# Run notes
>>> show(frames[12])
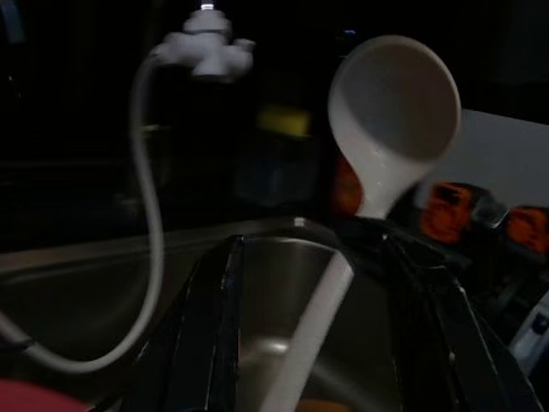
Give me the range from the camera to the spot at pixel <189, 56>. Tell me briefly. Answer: The spot at pixel <189, 56> sits about 453 mm away.
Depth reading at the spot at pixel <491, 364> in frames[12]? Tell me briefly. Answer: That's 71 mm.
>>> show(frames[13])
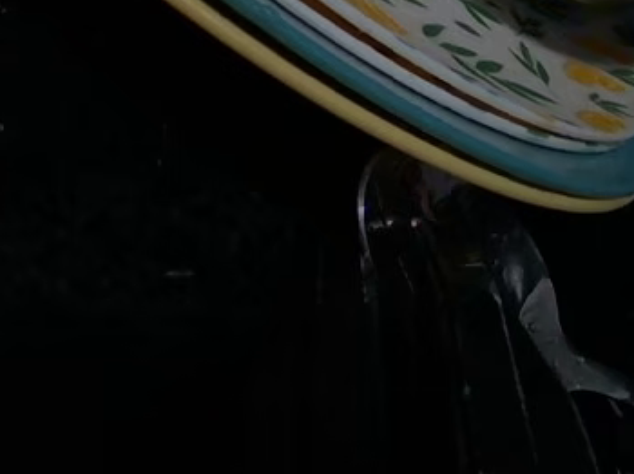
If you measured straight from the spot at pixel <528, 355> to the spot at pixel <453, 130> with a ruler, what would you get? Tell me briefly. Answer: It's about 46 mm.
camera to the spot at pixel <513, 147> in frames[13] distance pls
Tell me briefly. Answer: It's about 123 mm away.
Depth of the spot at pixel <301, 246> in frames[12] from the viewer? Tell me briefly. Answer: Depth: 736 mm.
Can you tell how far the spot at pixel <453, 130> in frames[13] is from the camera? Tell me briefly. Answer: It's about 113 mm away.
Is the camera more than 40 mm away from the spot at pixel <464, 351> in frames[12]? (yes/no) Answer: Yes.
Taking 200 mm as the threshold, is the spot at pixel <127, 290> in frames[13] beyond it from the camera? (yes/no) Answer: No.
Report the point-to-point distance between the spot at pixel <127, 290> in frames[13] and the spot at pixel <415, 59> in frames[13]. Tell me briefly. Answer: Somewhere around 58 mm.
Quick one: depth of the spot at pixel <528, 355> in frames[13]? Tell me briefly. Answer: 77 mm from the camera.
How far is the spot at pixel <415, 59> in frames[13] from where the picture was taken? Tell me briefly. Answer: 114 mm, roughly.
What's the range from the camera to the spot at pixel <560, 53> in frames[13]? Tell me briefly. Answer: I'd estimate 170 mm.
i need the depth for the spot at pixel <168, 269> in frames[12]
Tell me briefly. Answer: Roughly 623 mm.
